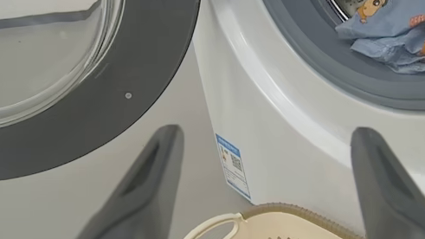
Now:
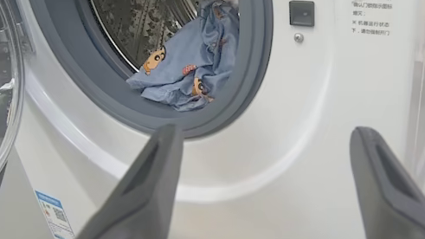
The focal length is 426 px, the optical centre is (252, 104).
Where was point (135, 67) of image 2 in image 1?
[343, 12]
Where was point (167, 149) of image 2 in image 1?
on the gripper
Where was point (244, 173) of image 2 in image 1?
out of view
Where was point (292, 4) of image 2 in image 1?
out of view
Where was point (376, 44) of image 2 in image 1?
out of view
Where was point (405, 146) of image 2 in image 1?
out of view
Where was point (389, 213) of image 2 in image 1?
on the gripper
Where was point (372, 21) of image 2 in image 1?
out of view
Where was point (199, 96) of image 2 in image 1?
out of view
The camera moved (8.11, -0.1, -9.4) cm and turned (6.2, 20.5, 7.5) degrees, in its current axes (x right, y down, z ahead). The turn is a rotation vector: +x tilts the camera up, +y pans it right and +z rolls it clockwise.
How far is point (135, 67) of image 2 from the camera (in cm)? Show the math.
Same point in image 1: (343, 12)
Lens distortion: small
With the camera's turn undone = (343, 12) rotated by (-6.2, -20.5, -7.5) degrees = (179, 59)
Shift in x = 179 - 135 = 44 px
Pixels from centre = 179 - 252 = -73 px
Depth = (focal length * move right - pixels from centre * move ahead) / shift = (426 * 8.11 - (-73) * (-9.4)) / 44 = (3454.86 - 686.2) / 44 = 2768.66 / 44 = 62.9 cm
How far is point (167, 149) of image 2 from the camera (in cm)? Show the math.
Same point in image 1: it moves with the camera, so can't triangulate
Depth by eye ~ 9.9 cm
